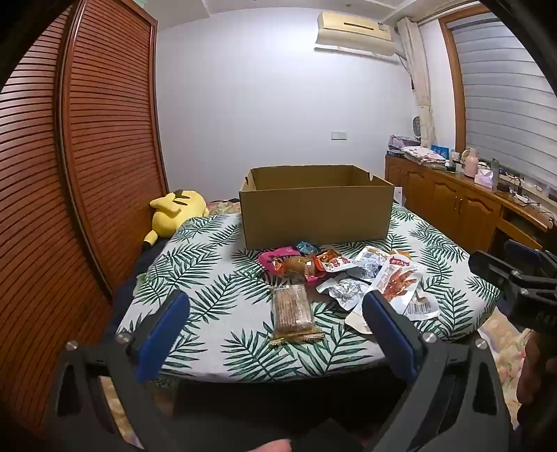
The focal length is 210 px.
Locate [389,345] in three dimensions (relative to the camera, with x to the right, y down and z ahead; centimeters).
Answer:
(4.8, 4.9, 7.3)

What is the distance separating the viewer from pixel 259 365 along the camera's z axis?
0.198m

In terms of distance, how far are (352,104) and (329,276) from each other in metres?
2.168

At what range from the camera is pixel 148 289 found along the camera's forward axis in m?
0.309

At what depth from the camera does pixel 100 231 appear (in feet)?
1.886

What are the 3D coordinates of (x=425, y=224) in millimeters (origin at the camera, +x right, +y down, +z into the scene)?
(402, -19, 478)

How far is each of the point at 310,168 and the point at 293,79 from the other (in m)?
1.730

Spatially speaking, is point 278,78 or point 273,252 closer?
point 273,252

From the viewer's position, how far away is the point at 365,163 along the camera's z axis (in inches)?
84.10

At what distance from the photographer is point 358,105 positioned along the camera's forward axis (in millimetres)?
1841

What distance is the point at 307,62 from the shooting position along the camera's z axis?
161.9cm

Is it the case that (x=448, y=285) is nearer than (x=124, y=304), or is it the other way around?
(x=448, y=285)

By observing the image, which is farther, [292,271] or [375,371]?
[292,271]

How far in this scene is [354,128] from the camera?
195.8 centimetres

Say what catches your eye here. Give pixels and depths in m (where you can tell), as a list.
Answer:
- leaf-print cloth-covered table (209, 264): 0.376 m
- slatted wooden wardrobe (87, 146)
- open brown cardboard box (314, 209): 0.382 m

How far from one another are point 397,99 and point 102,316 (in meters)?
2.956

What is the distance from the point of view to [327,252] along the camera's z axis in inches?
14.33

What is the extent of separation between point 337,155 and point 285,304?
2.122m
